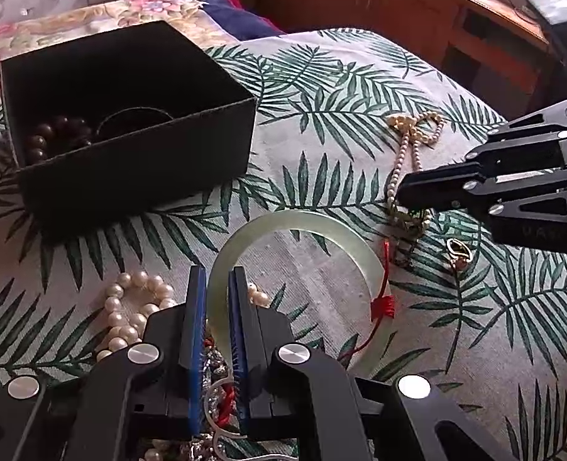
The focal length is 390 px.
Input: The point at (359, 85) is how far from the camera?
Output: 34.5cm
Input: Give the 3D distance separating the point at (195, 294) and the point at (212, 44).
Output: 104.0cm
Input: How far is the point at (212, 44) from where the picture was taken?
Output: 98.2cm
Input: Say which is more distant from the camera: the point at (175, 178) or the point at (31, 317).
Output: The point at (175, 178)
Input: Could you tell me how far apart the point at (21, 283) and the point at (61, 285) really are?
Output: 2.3cm
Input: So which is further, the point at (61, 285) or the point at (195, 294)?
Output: The point at (61, 285)
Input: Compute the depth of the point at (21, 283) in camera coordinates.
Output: 16.4cm
